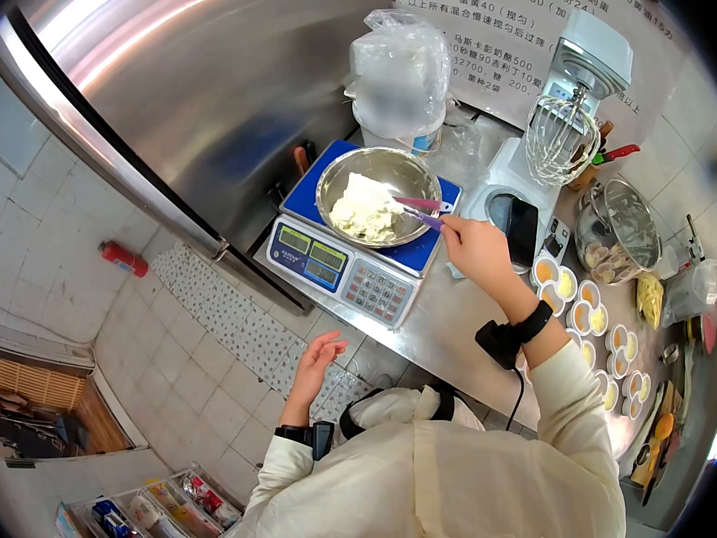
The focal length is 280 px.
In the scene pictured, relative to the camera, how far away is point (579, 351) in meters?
0.247

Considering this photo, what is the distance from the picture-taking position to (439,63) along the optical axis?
0.344 m

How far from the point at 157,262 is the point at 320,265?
61.67 inches

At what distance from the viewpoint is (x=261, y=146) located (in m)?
0.567

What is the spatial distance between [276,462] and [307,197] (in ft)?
1.635

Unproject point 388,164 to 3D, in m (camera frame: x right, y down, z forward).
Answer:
(0.060, -0.205, 0.512)

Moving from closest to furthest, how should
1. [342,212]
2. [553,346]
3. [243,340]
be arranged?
[553,346] < [342,212] < [243,340]

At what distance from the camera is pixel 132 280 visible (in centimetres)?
143.6

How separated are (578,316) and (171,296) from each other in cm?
192.2

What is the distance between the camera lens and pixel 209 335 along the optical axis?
134.3 centimetres

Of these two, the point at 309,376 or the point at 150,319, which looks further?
the point at 150,319

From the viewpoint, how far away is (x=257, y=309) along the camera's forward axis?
1.378 metres

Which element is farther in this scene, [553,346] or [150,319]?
[150,319]

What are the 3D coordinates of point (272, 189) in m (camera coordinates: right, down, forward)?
(-0.189, -0.177, 0.572)

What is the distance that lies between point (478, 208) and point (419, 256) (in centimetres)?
23.6

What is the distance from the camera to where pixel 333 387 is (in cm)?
123.1

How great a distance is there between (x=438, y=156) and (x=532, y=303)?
1.725ft

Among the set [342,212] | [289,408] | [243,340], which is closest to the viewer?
[289,408]

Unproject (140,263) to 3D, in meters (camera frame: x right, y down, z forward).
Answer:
(-1.475, -0.042, 1.448)

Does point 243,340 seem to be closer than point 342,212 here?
No

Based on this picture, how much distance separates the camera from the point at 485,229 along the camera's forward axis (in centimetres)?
31.9

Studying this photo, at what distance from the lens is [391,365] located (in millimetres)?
1263

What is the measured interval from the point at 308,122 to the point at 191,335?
4.403 feet
